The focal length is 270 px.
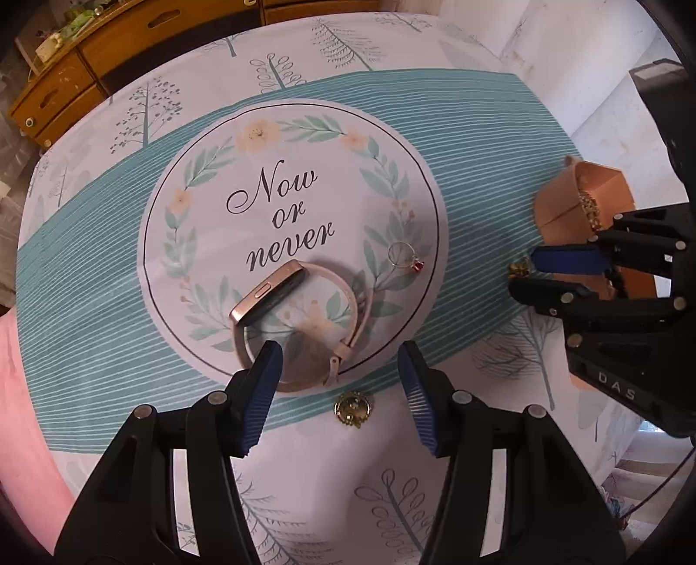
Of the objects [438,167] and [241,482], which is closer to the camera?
[241,482]

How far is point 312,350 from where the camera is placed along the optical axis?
136mm

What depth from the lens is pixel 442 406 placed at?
7.1 cm

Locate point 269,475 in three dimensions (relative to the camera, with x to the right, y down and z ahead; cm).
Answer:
(-4.1, 11.6, 11.7)

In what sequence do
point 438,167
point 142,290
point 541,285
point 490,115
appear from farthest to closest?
point 490,115, point 438,167, point 142,290, point 541,285

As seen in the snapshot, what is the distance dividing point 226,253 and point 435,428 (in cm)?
13.6

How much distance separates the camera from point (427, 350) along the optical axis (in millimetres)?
139

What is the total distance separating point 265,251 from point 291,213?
2.7cm

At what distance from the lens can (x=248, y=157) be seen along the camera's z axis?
161 mm

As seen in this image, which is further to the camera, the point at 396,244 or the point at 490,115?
the point at 490,115

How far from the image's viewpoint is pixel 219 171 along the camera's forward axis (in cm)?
15.7

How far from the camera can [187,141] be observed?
16.3cm

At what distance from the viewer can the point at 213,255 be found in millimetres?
145

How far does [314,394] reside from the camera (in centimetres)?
13.1

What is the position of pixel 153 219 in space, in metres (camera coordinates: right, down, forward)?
(-0.129, -0.037, 0.148)

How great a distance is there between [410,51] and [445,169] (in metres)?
0.167

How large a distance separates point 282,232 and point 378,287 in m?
0.063

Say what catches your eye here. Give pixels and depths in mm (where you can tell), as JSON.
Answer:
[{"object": "red stone", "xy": [405, 256], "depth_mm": 150}, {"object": "wooden dresser", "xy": [108, 56]}, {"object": "table", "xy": [478, 131], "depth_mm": 180}, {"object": "pink smartwatch", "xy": [296, 330], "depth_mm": 138}]
